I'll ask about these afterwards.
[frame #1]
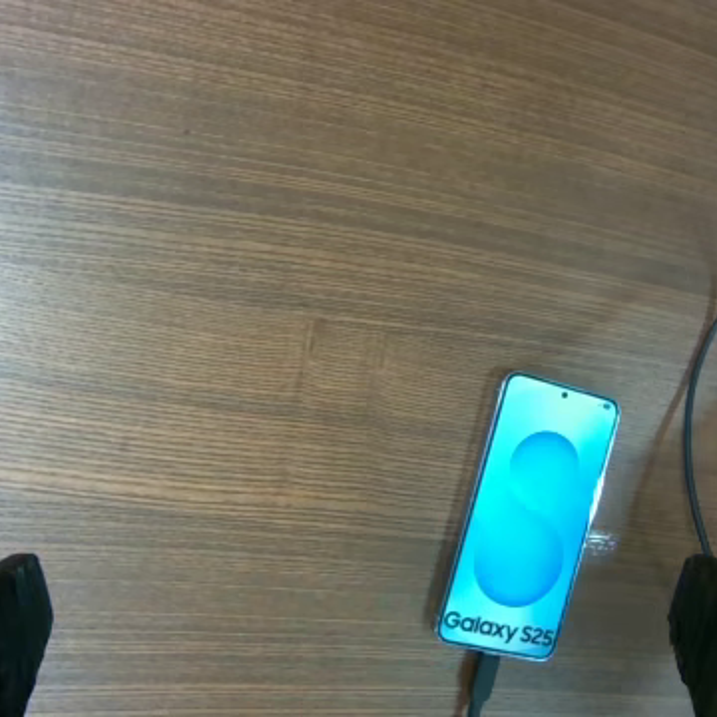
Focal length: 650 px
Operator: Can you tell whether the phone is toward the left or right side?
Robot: right
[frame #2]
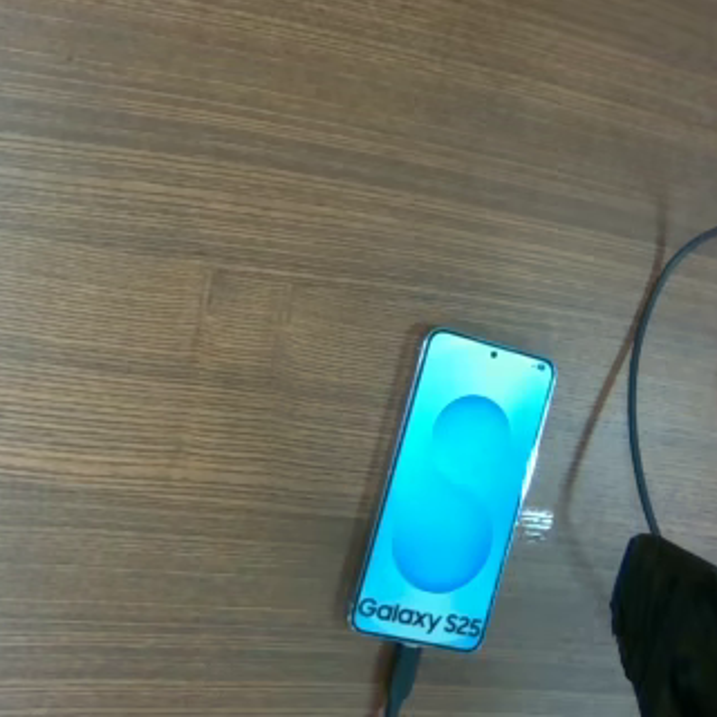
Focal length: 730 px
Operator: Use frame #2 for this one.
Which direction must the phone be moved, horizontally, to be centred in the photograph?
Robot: left
